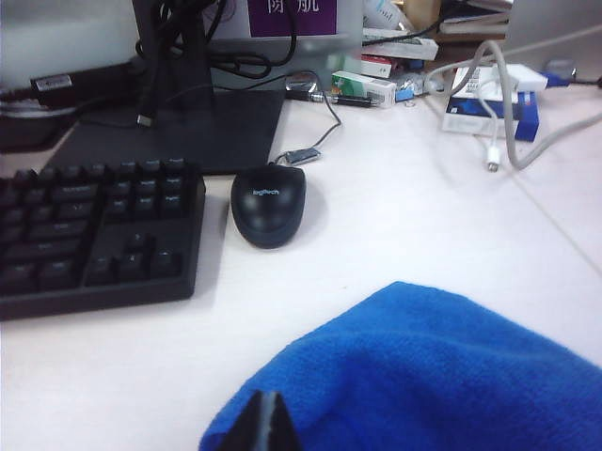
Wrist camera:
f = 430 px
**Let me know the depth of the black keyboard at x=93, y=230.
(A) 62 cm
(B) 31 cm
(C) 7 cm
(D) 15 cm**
(B)

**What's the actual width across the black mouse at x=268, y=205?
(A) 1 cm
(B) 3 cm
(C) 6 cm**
(C)

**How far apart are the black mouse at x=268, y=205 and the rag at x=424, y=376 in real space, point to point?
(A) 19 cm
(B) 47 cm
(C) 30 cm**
(A)

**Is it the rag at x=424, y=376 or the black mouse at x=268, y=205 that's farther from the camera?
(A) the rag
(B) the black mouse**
(B)

